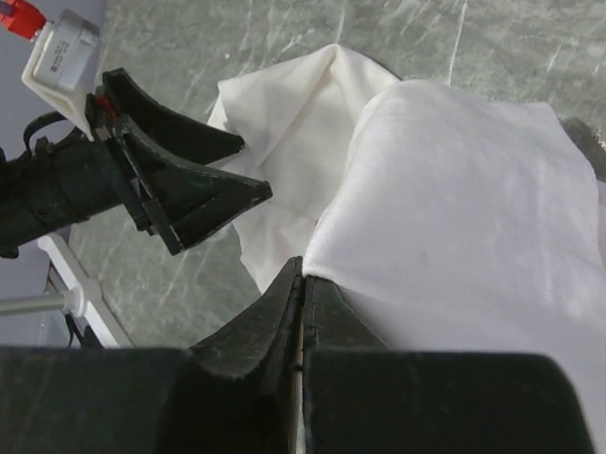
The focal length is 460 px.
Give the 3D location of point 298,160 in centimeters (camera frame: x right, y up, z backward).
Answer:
(-0.3, 5.9, -40.4)

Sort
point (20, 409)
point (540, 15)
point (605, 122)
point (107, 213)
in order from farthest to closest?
1. point (107, 213)
2. point (540, 15)
3. point (605, 122)
4. point (20, 409)

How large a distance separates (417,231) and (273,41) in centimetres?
32.9

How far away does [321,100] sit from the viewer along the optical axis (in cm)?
38.4

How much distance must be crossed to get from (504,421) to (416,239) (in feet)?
0.41

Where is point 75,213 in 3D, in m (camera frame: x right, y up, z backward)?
(-0.162, 0.010, -0.332)

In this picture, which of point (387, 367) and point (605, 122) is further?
point (605, 122)

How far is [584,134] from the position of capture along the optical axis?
0.25m

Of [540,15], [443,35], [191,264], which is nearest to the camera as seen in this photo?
[540,15]

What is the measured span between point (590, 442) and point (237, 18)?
1.620ft

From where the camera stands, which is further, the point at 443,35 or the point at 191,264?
the point at 191,264

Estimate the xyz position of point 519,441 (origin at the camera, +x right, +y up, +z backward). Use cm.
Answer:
(1.4, -1.4, -3.0)

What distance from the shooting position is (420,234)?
0.506 ft

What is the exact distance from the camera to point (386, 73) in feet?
1.09

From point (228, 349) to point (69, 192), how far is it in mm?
290

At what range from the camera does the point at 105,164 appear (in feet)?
1.02

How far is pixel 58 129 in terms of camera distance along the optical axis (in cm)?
66.3

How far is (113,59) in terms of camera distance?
65.9 centimetres

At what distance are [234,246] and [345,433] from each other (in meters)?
0.45

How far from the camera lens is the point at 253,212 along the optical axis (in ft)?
1.45

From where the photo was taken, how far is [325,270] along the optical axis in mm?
131

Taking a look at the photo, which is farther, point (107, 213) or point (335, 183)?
point (107, 213)

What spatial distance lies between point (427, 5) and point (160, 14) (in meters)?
0.38
